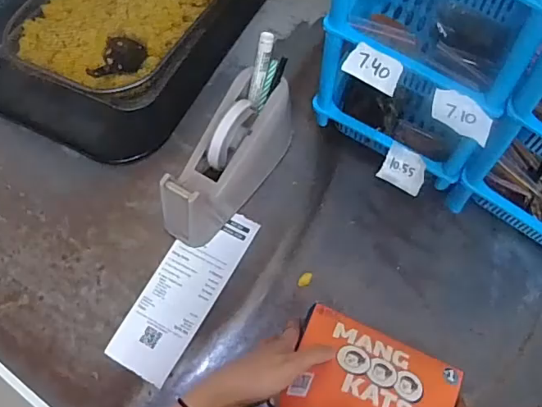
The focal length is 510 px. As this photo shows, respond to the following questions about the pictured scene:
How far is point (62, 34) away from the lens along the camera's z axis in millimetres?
645

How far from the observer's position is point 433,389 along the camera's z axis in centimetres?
44.0

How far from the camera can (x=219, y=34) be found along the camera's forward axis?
2.285 feet

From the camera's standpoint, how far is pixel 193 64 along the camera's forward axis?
0.668m

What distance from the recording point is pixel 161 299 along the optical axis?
0.550 meters

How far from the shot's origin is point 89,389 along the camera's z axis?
1.647 ft

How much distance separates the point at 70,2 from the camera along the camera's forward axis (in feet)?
2.224

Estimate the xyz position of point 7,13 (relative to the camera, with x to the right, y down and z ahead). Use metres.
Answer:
(-0.373, -0.290, 0.637)

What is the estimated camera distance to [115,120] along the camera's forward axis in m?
0.626

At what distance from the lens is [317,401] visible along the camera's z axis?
0.407 metres
